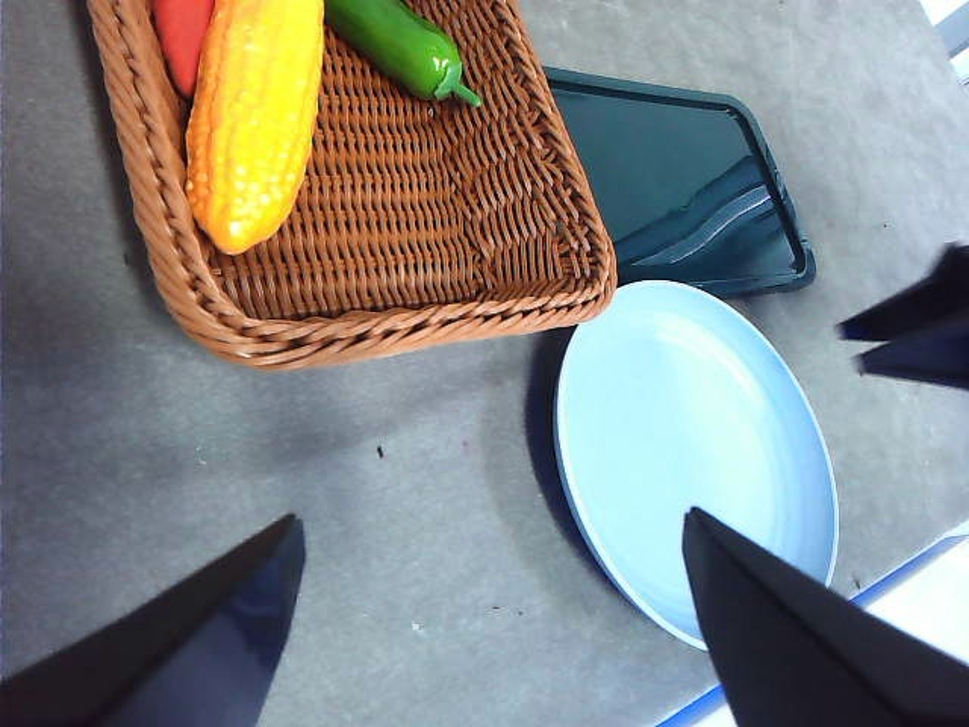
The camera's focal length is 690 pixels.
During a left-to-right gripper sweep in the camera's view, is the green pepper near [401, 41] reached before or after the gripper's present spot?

before

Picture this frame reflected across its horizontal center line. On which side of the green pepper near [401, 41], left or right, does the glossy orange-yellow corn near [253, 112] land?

left

